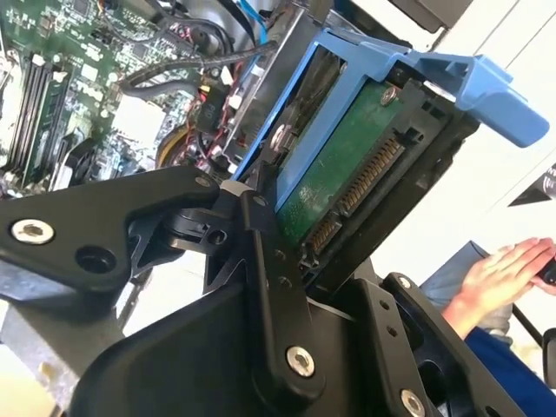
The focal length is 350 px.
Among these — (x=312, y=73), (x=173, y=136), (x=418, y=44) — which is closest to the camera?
(x=312, y=73)

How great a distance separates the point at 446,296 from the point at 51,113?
90.5 centimetres

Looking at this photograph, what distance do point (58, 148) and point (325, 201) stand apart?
377 millimetres

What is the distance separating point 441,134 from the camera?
0.085 metres

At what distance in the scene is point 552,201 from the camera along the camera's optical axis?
0.513m

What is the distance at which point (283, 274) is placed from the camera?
0.280 ft

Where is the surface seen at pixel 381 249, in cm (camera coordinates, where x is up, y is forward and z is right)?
(-6.0, 48.0, 14.7)

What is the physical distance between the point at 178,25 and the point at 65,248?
12.28 inches

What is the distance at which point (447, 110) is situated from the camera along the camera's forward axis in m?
0.083

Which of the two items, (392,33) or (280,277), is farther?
(392,33)

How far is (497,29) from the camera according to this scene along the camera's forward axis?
0.335 metres

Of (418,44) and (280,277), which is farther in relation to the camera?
(418,44)

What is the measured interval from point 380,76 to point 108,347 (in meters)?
0.097

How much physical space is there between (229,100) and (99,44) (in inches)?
5.82

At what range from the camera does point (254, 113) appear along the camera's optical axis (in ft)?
0.779

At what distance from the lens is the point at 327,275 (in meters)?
0.109

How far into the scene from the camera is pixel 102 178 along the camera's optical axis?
15.89 inches

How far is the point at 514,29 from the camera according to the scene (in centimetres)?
33.4

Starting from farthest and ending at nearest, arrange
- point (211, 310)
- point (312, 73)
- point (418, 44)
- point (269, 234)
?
point (418, 44), point (312, 73), point (269, 234), point (211, 310)

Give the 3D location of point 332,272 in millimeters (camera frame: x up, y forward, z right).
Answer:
(-21, 109, 17)

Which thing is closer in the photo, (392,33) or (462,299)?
(392,33)

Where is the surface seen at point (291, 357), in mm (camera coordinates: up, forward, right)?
(-29, 65, 3)

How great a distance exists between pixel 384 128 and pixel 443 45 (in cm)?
32.2
